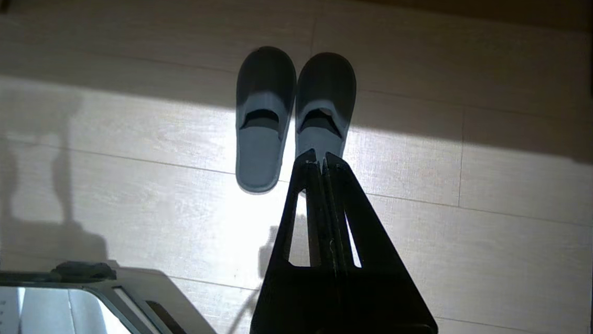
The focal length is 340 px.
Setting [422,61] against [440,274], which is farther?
[422,61]

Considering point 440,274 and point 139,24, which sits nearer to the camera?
point 440,274

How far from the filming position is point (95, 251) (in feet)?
1.95

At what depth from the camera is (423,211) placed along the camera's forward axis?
2.016ft

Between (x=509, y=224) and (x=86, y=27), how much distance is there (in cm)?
89.5

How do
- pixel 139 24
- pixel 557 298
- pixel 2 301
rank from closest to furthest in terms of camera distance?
pixel 2 301
pixel 557 298
pixel 139 24

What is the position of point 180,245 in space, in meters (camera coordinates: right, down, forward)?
(-0.206, 0.140, 0.598)

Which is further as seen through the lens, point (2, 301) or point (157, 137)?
point (157, 137)

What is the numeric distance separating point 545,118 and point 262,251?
1.945 ft

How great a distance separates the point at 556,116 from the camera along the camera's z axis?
651 mm

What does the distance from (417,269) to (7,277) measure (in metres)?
0.58

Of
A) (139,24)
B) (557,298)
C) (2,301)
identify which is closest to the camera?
(2,301)

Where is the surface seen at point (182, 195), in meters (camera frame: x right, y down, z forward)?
(-0.208, 0.052, 0.615)

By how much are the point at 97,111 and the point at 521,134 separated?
2.658 feet

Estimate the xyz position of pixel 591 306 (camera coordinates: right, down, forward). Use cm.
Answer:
(52.3, 24.8, 59.2)

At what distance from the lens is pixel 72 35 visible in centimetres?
66.9

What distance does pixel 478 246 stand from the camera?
0.60 meters

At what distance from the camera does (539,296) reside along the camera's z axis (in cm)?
59.1

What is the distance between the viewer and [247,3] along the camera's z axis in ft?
2.25

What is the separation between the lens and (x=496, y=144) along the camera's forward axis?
0.64 meters

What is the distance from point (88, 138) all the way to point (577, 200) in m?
0.92

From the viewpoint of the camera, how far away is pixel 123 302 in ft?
1.21

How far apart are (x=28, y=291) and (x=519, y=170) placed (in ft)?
2.51
